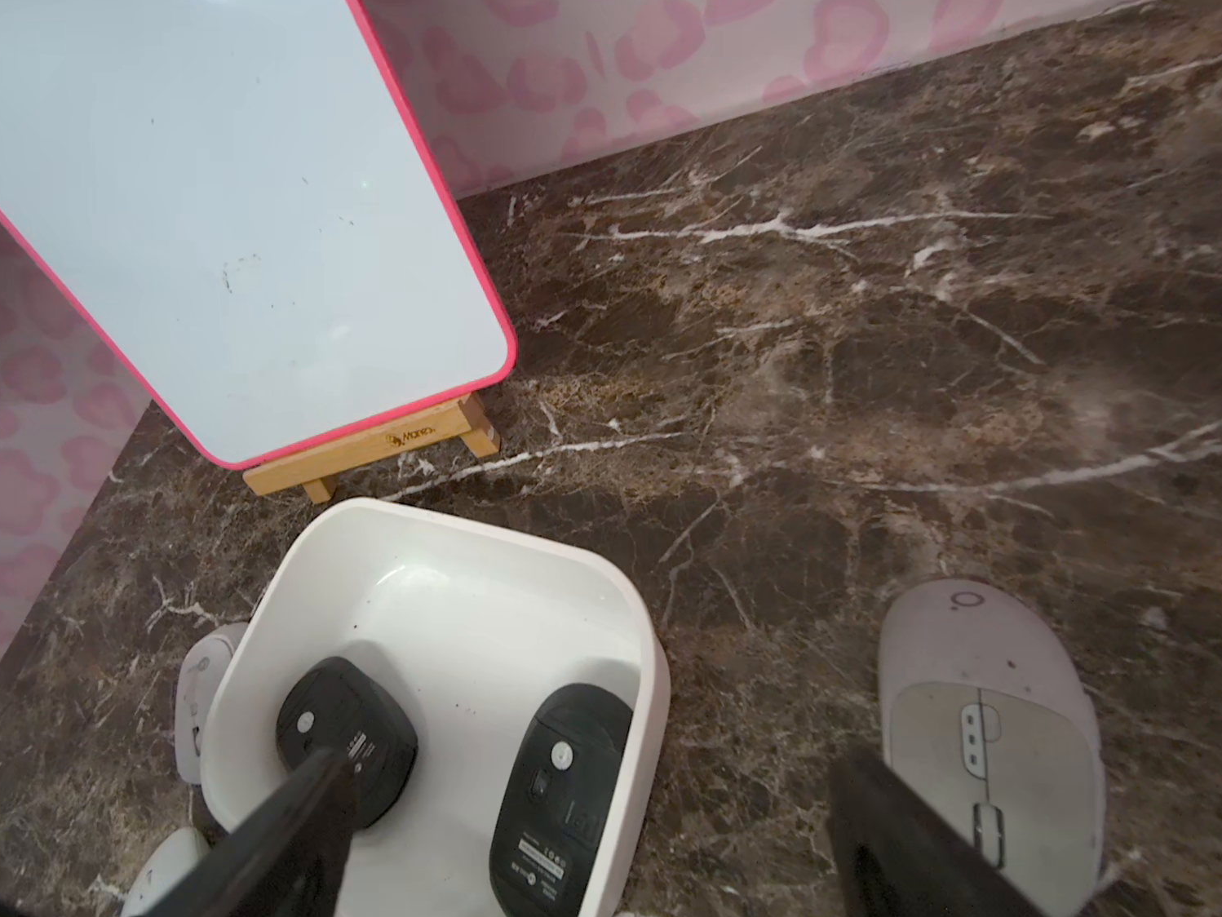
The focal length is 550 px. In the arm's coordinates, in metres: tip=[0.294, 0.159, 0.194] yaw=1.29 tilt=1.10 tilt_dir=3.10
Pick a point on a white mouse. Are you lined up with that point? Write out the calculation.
White mouse: at (988, 711)
Going straight down, the gripper lands at: (761, 829)
Offset right in the picture ≈ 0.087 m
Offset up in the picture ≈ 0.030 m
Picture right, in the arm's axes = (cos(yaw), sin(yaw)) = (cos(1.29), sin(1.29)) = (0.277, 0.961)
Picture up, in the arm's axes = (-sin(yaw), cos(yaw)) = (-0.961, 0.277)
Move = offset right × picture right + offset up × picture up = 0.087 × (0.277, 0.961) + 0.030 × (-0.961, 0.277) = (-0.005, 0.092) m
Goal = tip + move = (0.294, 0.159) + (-0.005, 0.092) = (0.289, 0.251) m
Distance to move = √((-0.005)² + 0.092²) = 0.092 m
Lined up (within 0.02 m)? 0.092 ≥ 0.02, so no
